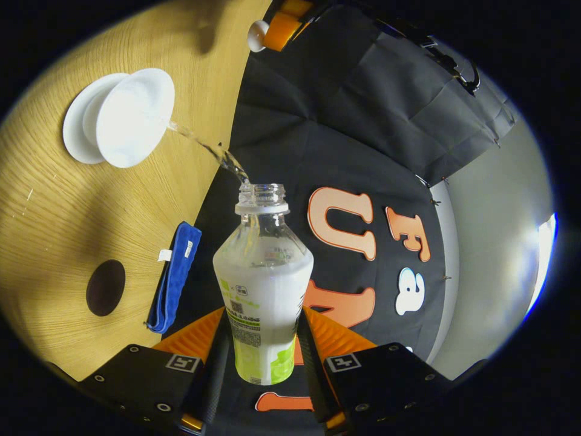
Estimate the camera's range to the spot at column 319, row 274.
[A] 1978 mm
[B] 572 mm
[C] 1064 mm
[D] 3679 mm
B

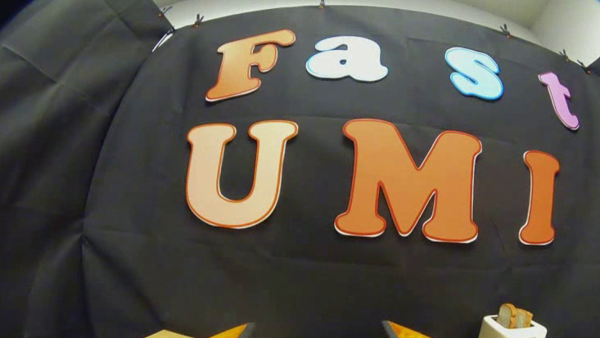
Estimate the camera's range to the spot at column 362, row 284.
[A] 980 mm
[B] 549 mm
B

